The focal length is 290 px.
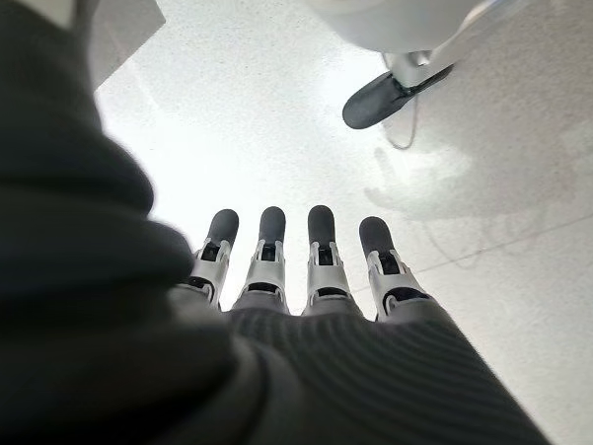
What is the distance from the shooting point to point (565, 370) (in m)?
0.62

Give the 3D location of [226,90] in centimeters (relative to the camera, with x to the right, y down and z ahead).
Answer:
(-14.6, -27.5, 60.1)

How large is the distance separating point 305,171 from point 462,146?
285 mm

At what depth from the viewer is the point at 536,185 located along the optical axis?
1.799 ft

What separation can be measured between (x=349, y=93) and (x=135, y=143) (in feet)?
1.63

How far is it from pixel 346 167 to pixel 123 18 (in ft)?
1.88

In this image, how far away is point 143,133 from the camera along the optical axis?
661 mm

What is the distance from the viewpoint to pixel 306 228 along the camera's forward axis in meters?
0.64

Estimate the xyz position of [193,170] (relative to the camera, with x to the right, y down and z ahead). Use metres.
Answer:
(-0.236, -0.122, 0.660)

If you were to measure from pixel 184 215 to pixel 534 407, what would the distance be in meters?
0.87

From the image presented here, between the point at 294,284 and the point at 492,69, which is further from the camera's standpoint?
the point at 294,284

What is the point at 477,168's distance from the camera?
55.7 cm

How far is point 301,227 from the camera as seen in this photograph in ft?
2.11

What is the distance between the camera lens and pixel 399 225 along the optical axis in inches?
23.83

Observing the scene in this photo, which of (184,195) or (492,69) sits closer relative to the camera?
(492,69)

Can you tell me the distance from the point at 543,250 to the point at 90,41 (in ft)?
3.36

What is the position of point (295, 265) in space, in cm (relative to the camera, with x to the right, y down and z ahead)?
(-0.3, 9.8, 66.9)

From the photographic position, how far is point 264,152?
61.8 cm

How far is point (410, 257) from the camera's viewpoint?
61.7cm

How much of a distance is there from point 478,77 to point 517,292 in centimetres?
40.6
